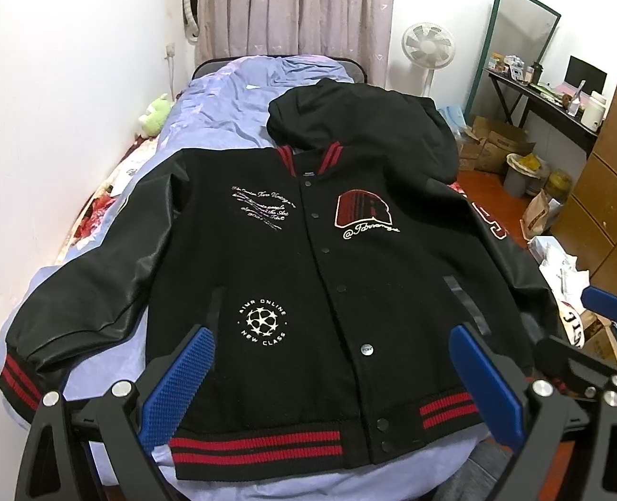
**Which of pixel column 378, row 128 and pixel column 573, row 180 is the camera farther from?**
pixel column 573, row 180

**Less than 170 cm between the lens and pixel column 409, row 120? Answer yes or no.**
yes

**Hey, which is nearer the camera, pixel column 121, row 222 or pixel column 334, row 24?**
pixel column 121, row 222

